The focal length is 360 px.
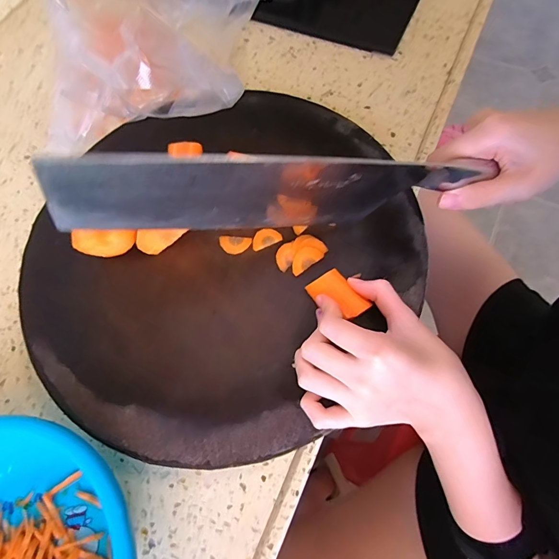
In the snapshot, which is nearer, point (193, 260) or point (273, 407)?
point (273, 407)

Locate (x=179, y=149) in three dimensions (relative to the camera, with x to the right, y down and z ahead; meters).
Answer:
(-0.091, -0.118, 0.329)

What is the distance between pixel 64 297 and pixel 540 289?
1382mm

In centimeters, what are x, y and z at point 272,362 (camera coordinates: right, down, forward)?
(-0.5, 6.1, 26.7)

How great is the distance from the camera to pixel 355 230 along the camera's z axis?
29.5 cm

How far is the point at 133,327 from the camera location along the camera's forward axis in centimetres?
28.4

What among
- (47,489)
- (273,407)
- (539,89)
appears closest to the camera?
(273,407)

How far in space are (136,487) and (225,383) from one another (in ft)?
0.377

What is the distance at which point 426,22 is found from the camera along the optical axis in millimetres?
460

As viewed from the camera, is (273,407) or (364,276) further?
(364,276)

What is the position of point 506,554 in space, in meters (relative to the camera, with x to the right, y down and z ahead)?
(0.162, 0.196, 0.258)

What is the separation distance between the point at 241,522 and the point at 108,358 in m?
0.159

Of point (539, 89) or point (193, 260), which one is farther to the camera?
point (539, 89)

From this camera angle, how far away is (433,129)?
0.393 metres

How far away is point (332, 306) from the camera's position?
0.828 ft

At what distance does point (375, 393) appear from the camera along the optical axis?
0.749 feet

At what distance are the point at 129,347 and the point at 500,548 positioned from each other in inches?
12.12

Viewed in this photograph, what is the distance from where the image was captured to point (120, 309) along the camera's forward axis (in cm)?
28.9

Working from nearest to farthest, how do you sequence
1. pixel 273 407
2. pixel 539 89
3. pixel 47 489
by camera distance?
1. pixel 273 407
2. pixel 47 489
3. pixel 539 89

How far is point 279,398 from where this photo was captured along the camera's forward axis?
25.9 centimetres

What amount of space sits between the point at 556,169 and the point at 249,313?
23.0 cm

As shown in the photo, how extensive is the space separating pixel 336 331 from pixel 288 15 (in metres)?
0.498

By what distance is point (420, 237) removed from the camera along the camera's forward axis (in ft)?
0.972
